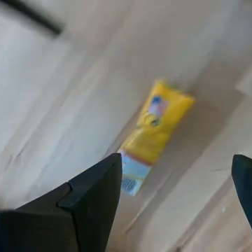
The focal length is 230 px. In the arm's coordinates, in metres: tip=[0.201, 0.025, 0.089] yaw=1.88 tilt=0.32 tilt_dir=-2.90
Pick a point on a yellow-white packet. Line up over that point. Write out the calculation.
Yellow-white packet: at (153, 133)
Where the gripper would land: (165, 147)
Offset right in the picture ~ -0.010 m
Offset up in the picture ~ 0.014 m
Picture right, in the arm's axes = (cos(yaw), sin(yaw)) = (cos(1.88), sin(1.88)) = (-0.304, 0.953)
Picture up, in the arm's axes = (-sin(yaw), cos(yaw)) = (-0.953, -0.304)
Move = offset right * picture right + offset up * picture up = -0.010 * (-0.304, 0.953) + 0.014 * (-0.953, -0.304) = (-0.010, -0.014) m
Goal = tip + move = (0.201, 0.025) + (-0.010, -0.014) = (0.191, 0.011) m
Length of the move = sqrt((-0.010)**2 + (-0.014)**2) = 0.017 m
Lined up before moving (within 0.02 m)? 0.017 < 0.02, so yes
